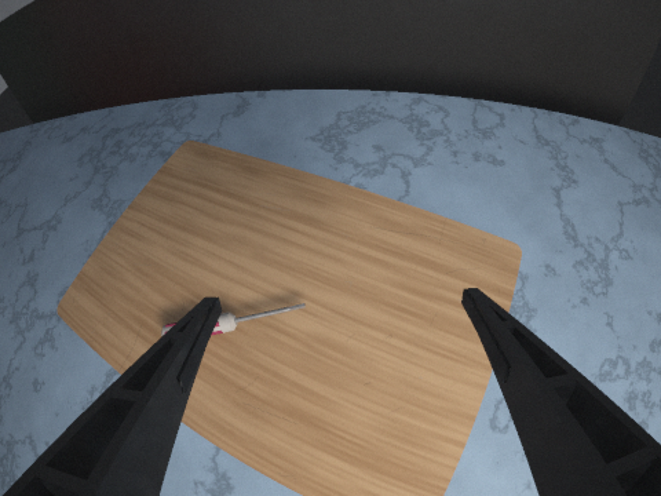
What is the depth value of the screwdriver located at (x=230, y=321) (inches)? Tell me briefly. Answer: Looking through the camera, the screwdriver located at (x=230, y=321) is about 8.8 in away.
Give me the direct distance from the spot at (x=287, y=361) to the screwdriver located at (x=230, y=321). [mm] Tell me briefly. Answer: The Euclidean distance from the spot at (x=287, y=361) to the screwdriver located at (x=230, y=321) measures 45 mm.
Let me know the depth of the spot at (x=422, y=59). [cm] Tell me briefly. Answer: Along the camera's viewing axis, the spot at (x=422, y=59) is 54.6 cm out.
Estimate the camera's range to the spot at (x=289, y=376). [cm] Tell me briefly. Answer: Measured from the camera, the spot at (x=289, y=376) is 21.3 cm away.
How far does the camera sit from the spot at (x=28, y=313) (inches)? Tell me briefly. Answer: The spot at (x=28, y=313) is at a depth of 9.9 in.
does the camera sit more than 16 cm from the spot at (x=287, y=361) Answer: Yes.
